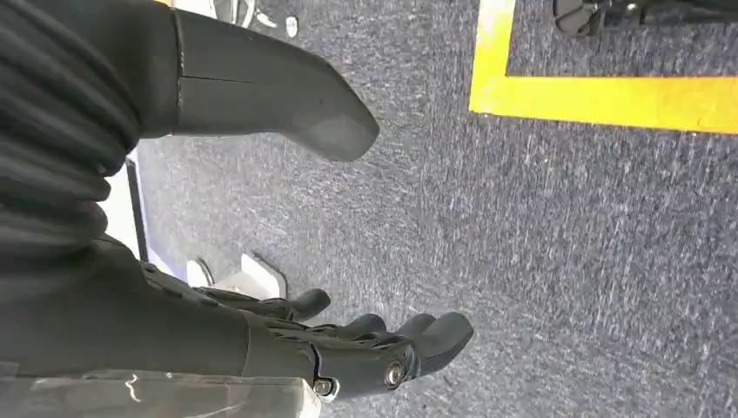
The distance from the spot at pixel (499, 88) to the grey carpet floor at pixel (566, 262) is 300 mm.
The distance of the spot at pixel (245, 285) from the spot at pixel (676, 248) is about 1169 mm.
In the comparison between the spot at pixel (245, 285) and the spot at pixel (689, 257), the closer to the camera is the spot at pixel (689, 257).
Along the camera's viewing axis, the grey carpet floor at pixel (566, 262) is 589 mm out.
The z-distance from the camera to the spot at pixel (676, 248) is 482 mm.
